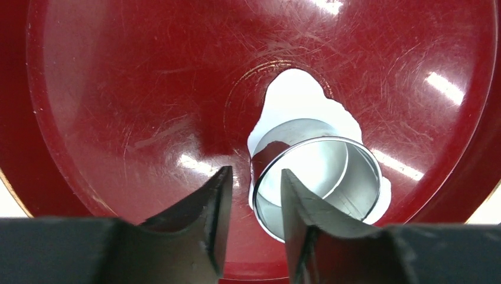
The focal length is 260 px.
**Question:** Quick check: fingertips to the round plate at column 118, row 89, along the approach axis, how far?
(A) 0.8cm
(B) 3.6cm
(C) 1.7cm
**Answer:** (B)

**Question:** Does the round plate at column 118, row 89 sit on the left-hand side of the gripper in this picture?
(A) No
(B) Yes
**Answer:** (B)

